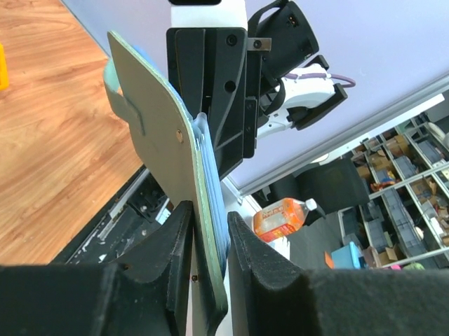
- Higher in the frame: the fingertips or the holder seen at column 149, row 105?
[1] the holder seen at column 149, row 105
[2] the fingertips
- 1
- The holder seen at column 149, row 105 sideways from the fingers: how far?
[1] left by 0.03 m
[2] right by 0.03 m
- 1
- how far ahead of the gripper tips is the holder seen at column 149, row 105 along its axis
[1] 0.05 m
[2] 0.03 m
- 1
